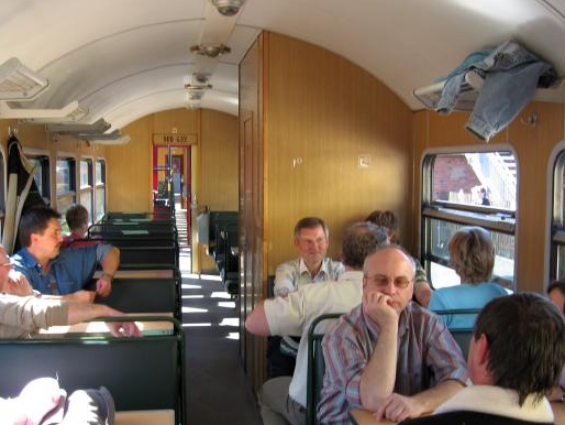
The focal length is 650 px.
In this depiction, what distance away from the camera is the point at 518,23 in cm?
338

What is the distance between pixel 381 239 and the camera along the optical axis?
379cm

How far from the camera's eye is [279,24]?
16.4 ft

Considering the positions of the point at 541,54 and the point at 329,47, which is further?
the point at 329,47

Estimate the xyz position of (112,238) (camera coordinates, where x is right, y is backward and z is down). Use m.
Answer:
(-1.89, -7.24, 0.29)

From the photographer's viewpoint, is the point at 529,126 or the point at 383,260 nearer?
the point at 383,260

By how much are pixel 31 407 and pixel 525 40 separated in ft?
9.78

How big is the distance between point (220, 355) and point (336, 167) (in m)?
2.88

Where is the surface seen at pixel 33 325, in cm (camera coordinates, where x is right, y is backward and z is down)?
(-122, -319, 55)

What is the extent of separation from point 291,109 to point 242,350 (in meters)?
2.82

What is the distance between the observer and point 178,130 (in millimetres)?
13045

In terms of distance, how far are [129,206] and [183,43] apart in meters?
7.48

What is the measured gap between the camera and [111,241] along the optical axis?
7.21 m

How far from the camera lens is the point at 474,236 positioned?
3580 mm

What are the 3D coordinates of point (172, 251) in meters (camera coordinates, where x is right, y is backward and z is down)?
(-1.22, -7.19, 0.43)

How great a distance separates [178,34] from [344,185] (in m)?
1.94

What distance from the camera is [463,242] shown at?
3590 mm

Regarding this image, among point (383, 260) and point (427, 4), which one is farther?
point (427, 4)

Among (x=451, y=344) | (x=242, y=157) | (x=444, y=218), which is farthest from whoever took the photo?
(x=242, y=157)

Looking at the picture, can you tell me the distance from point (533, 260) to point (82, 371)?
2574 mm

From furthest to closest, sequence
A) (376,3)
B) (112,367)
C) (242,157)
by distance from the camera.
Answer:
(242,157) → (376,3) → (112,367)

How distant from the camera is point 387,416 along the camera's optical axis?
2387mm

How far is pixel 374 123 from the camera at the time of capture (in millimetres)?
5520
